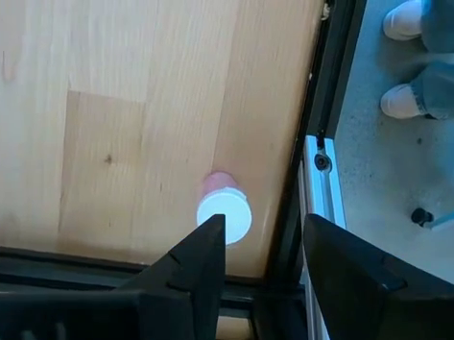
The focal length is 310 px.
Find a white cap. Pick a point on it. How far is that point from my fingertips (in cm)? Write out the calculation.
Where the fingertips would meet: pixel (262, 230), depth ≈ 11.0 cm
White cap: pixel (226, 201), depth ≈ 14.9 cm
Ahead = object depth - fingertip depth = 14.9 - 11.0 = 3.9 cm
Right of the fingertips ≈ -1.4 cm
Down from the fingertips ≈ -0.7 cm
Straight-line distance = sqrt(ahead^2 + right^2 + down^2) = sqrt(3.9^2 + (-1.4)^2 + (-0.7)^2) = 4.2 cm
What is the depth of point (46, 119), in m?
0.192
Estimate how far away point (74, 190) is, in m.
0.203
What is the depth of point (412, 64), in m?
1.031
